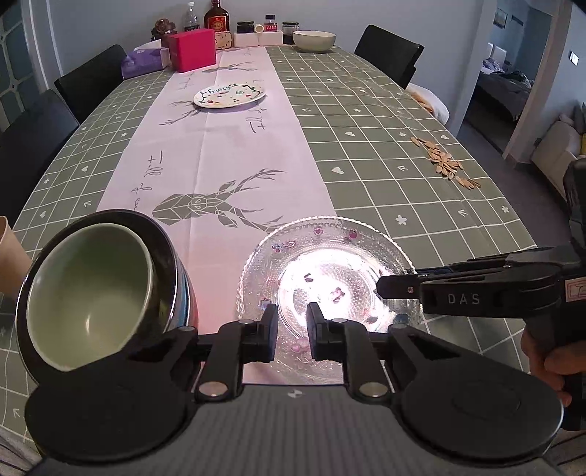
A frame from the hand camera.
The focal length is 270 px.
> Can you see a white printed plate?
yes
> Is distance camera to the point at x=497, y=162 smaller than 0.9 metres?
no
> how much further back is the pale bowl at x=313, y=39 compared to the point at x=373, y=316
0.502 metres
